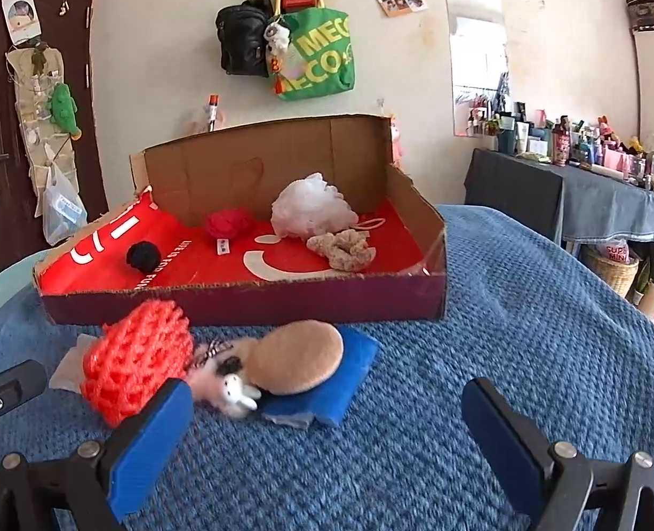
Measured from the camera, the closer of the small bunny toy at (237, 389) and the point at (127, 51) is the small bunny toy at (237, 389).
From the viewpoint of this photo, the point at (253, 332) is 0.222 metres away.
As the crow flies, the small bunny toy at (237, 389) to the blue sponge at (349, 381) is 0.059 metres.
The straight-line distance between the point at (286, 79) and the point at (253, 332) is 1.172 metres.
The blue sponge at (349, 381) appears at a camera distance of 0.164 metres.
